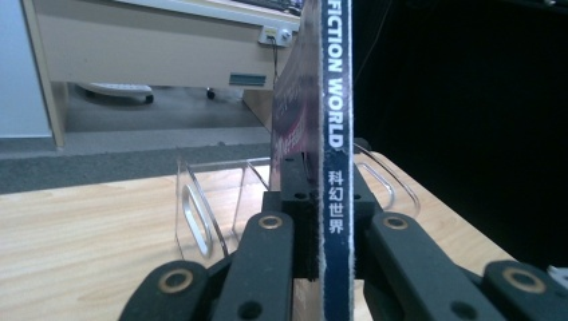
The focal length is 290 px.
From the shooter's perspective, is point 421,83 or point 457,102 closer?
point 457,102

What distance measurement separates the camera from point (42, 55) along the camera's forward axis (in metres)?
1.12

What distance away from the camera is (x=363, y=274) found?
0.255 feet

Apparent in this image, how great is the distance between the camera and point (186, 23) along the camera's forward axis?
129.3cm

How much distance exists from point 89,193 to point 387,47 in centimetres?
153.7

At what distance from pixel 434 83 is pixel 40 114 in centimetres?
178.6

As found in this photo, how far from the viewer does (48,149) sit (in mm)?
1324

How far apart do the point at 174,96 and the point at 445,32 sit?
1664 millimetres

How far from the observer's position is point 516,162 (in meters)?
1.12

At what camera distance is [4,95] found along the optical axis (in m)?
1.14

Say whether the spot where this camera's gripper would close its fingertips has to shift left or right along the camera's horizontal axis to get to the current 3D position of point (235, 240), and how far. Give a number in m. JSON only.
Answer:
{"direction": "left", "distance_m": 0.077}

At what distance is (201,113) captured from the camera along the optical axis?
6.316 ft

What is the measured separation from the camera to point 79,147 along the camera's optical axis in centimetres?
136.4

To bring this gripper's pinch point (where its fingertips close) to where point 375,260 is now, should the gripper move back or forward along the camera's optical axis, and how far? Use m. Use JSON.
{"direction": "back", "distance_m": 0.043}

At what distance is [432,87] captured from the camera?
1417 millimetres

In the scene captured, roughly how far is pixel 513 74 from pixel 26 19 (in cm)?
181.8

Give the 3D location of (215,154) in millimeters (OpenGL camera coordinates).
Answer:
(-378, 34, -1589)

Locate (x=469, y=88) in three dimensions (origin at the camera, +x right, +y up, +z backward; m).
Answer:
(0.808, 0.314, -1.259)

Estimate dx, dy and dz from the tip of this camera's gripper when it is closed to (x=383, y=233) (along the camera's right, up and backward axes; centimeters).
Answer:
(1.4, -1.0, 4.6)

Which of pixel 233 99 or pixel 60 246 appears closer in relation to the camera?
pixel 60 246

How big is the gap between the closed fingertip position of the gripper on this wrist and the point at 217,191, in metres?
0.26

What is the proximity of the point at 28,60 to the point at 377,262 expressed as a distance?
1.50 meters

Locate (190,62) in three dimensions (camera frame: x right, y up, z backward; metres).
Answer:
(-0.453, 0.479, -1.407)

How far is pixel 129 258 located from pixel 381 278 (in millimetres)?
353

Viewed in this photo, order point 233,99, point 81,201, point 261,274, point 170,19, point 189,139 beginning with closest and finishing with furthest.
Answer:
1. point 261,274
2. point 81,201
3. point 170,19
4. point 189,139
5. point 233,99

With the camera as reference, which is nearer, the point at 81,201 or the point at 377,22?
the point at 81,201

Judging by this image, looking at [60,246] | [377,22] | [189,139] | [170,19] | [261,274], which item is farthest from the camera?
[189,139]
